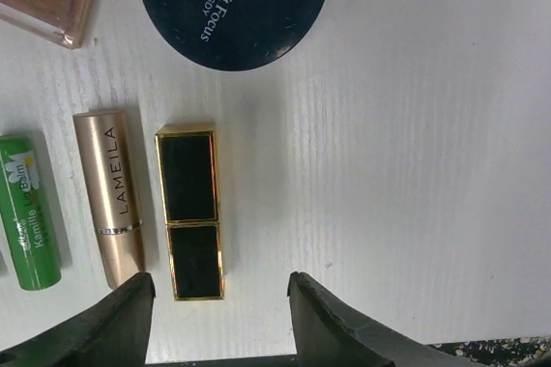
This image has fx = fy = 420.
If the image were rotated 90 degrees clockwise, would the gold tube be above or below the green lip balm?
Below.
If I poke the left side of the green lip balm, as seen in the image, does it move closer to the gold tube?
Yes.
